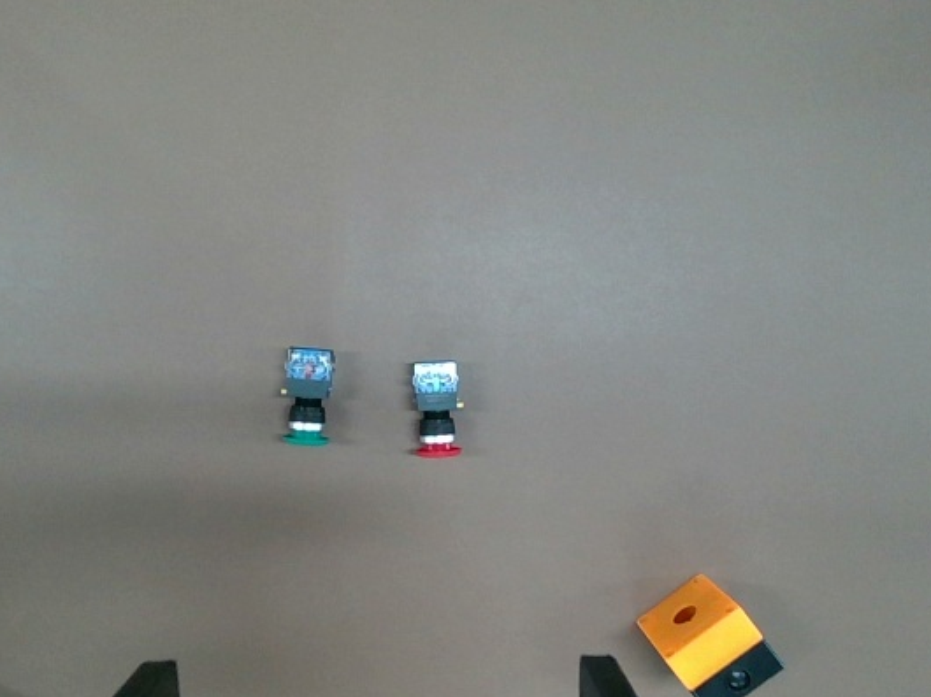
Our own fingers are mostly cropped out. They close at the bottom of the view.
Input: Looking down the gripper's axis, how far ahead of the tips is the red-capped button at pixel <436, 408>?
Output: around 390 millimeters
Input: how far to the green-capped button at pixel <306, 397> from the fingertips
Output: around 399 millimeters
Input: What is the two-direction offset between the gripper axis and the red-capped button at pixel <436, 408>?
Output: 23 millimeters right, 26 millimeters up
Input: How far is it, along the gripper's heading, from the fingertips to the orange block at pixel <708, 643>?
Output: around 349 millimeters
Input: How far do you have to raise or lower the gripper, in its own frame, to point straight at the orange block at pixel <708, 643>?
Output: 156 millimeters down
